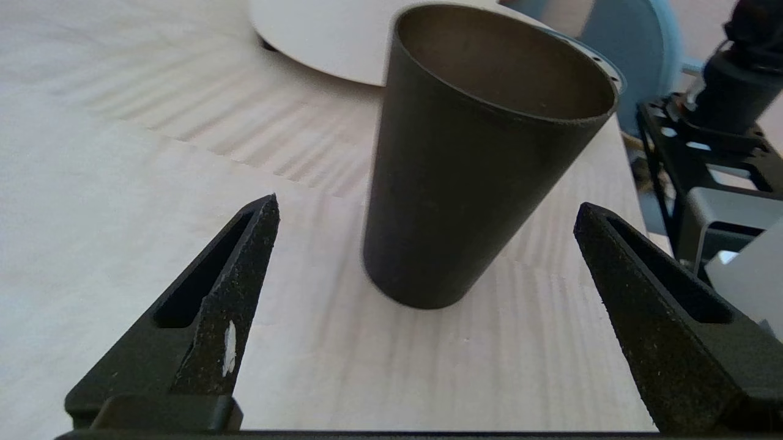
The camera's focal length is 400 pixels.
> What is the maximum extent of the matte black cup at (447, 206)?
12.0 cm
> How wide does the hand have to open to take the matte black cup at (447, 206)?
7.4 cm
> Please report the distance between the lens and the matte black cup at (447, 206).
15.0 cm
